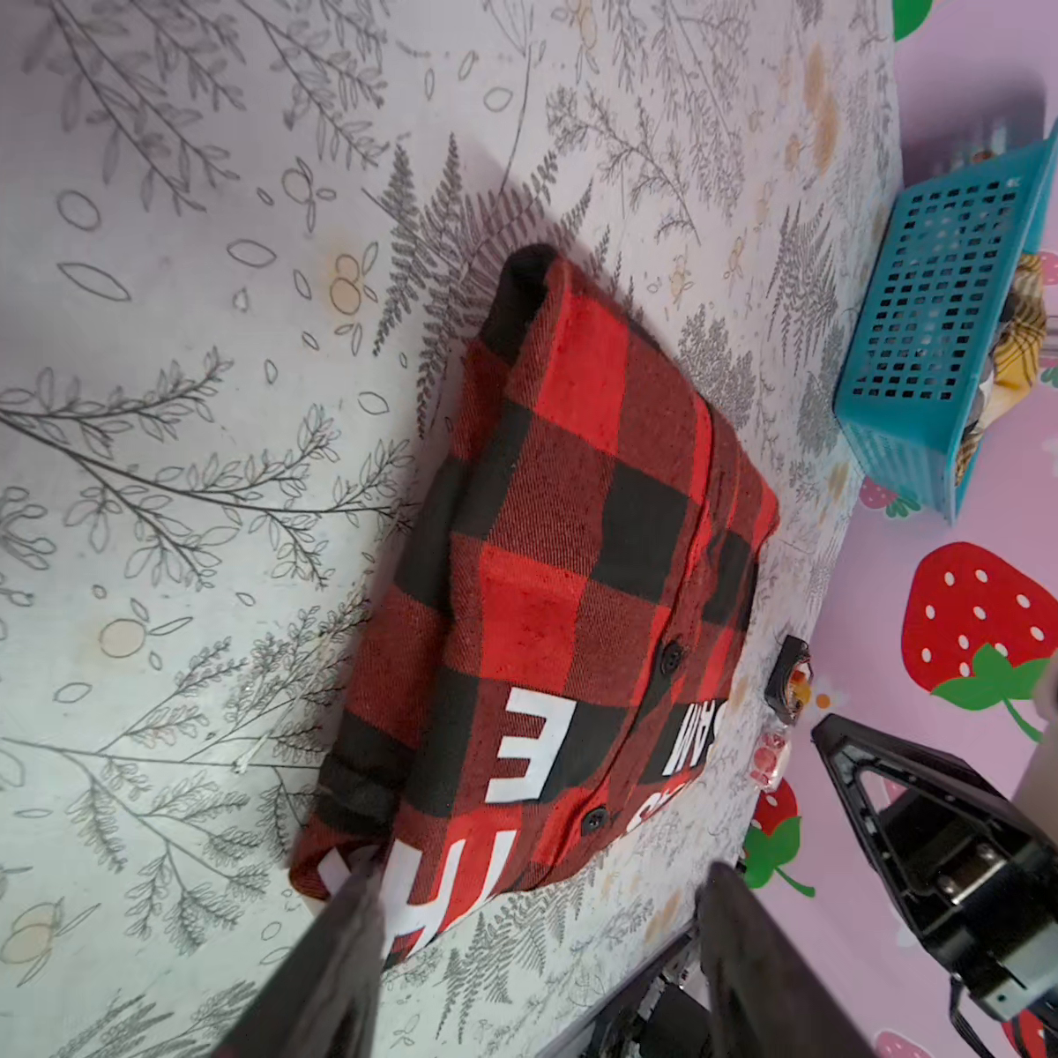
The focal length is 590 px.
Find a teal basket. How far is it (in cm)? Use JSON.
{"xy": [967, 222], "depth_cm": 46.9}
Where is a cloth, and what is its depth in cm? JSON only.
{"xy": [549, 651], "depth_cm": 18.8}
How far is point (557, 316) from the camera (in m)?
0.166
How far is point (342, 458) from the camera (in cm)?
16.5
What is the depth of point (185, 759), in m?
0.151
